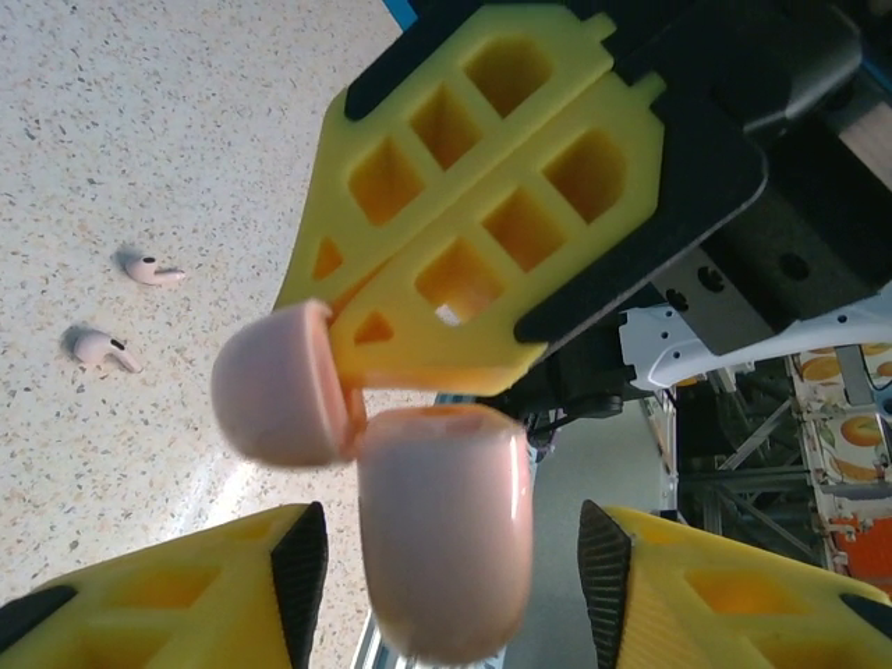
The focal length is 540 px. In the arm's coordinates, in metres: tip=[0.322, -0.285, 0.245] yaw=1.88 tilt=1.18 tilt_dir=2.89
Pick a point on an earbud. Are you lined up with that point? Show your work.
Earbud: at (94, 344)
Where the gripper would land if lowered straight down: (16, 554)
Error right in the image ≈ 0.002 m
Error up in the image ≈ 0.094 m
Image right, in the arm's axes = (cos(yaw), sin(yaw)) = (cos(1.88), sin(1.88)) = (-0.304, 0.953)
Image up, in the arm's axes = (-sin(yaw), cos(yaw)) = (-0.953, -0.304)
Move = error right · image right + error up · image up = 0.002 · (-0.304, 0.953) + 0.094 · (-0.953, -0.304) = (-0.090, -0.027) m
Target = tip + move = (0.322, -0.285) + (-0.090, -0.027) = (0.232, -0.312) m
Length of the move = √((-0.090)² + (-0.027)²) = 0.094 m
Lined up (within 0.02 m)? 0.094 ≥ 0.02, so no
